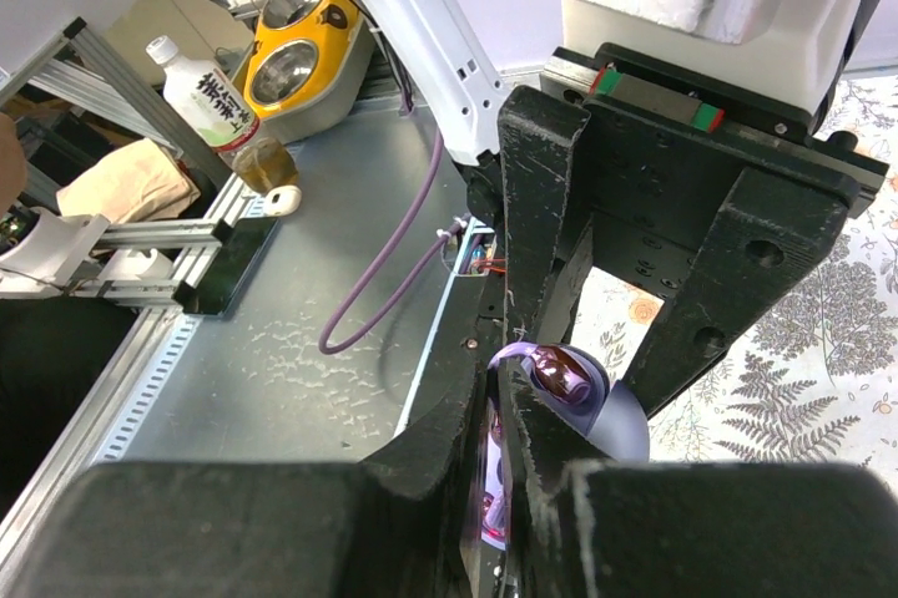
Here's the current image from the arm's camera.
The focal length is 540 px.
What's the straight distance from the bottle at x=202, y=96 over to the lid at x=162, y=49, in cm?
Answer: The distance separating the bottle at x=202, y=96 and the lid at x=162, y=49 is roughly 6.1 centimeters.
